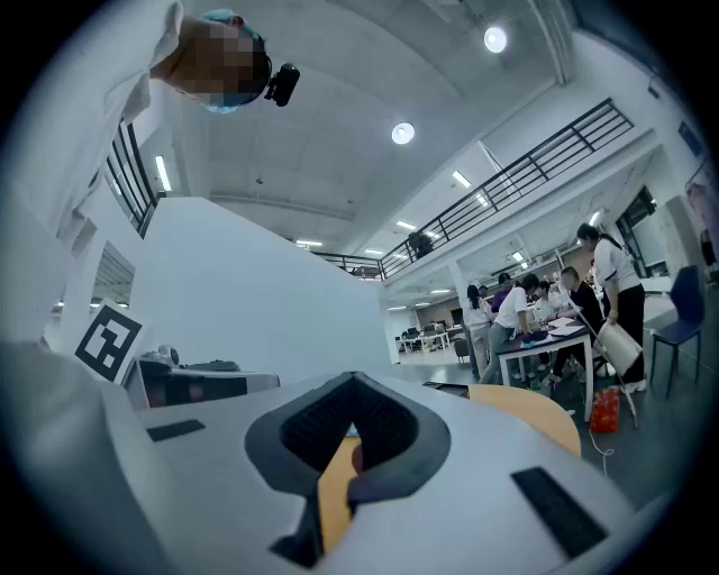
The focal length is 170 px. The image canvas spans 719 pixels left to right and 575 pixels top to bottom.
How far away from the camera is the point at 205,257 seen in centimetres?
162.1

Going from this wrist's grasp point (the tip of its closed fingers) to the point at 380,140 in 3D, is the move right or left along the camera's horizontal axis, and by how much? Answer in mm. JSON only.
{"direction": "right", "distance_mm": 576}

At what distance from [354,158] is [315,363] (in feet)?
16.48

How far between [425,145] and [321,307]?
4797 mm

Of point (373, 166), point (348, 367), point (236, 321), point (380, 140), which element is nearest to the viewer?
point (236, 321)

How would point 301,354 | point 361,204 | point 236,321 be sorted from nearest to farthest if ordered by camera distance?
point 236,321 < point 301,354 < point 361,204

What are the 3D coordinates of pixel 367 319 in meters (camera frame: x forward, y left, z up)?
(2.895, -0.159, -0.545)

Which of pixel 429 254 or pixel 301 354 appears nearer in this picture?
pixel 301 354

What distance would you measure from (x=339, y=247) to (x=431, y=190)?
437.4 centimetres

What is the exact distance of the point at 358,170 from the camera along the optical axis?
4.41 meters

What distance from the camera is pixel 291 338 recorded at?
2015 millimetres

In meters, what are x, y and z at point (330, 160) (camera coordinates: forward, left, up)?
(3.998, 0.767, 3.532)

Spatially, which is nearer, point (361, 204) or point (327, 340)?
point (327, 340)

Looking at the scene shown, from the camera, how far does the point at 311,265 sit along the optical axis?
2562 mm

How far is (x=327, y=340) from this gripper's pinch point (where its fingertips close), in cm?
234.7

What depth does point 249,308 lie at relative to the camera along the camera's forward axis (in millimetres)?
1817

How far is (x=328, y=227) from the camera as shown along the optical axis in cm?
641.0

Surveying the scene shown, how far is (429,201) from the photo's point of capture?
18.217 ft

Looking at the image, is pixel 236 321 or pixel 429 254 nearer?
pixel 236 321

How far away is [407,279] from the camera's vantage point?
4.73 meters

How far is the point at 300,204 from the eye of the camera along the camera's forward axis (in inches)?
206.53

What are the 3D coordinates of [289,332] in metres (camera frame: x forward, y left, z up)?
(2.021, 0.877, -0.569)

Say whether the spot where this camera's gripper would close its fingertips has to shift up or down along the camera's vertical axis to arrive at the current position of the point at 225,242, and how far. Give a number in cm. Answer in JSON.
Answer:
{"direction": "up", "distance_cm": 65.3}

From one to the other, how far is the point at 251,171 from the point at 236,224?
10.742 ft

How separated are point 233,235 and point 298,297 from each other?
1.25 meters

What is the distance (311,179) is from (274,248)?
3462 mm

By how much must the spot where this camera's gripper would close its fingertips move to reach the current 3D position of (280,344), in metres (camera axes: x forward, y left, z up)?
(1.798, 0.947, -0.632)
